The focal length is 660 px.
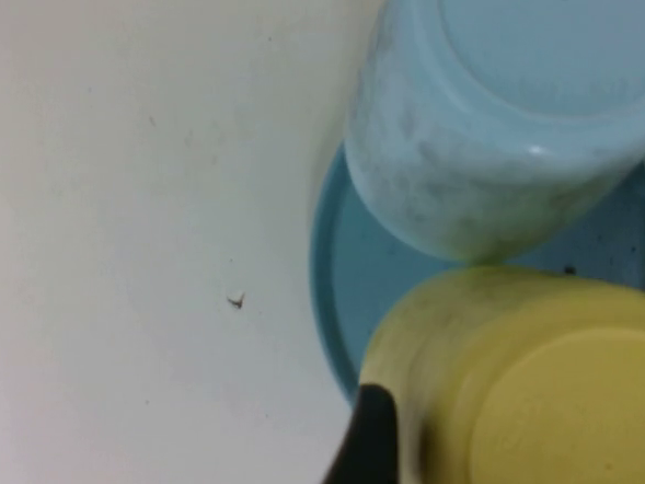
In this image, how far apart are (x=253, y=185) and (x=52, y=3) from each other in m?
0.11

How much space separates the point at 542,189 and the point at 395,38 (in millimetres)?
41

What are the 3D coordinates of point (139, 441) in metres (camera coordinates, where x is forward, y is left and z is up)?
(0.252, 0.069, -0.076)

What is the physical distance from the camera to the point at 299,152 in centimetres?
26.2

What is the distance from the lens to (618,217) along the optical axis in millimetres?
259

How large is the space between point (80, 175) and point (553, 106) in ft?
0.65

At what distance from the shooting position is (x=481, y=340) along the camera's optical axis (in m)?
0.12

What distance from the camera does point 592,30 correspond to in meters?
0.12

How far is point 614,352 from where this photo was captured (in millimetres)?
109

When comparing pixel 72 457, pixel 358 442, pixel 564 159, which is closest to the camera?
pixel 358 442

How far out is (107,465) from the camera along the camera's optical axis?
25.1 centimetres

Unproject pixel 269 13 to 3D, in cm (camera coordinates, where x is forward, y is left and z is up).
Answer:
(26.7, 2.1, 9.1)

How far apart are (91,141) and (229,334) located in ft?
0.30

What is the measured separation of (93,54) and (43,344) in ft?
0.38

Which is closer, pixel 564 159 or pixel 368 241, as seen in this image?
pixel 564 159

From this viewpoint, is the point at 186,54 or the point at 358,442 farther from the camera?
the point at 186,54

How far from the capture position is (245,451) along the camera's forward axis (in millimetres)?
252

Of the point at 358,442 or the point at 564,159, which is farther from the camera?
the point at 564,159

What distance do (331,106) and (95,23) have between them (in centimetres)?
9.8

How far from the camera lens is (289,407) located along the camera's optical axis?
253 millimetres

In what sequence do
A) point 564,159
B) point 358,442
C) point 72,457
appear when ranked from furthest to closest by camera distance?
point 72,457
point 564,159
point 358,442

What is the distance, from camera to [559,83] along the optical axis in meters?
0.12

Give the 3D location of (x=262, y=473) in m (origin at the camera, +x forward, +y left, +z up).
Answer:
(0.251, 0.023, -0.088)
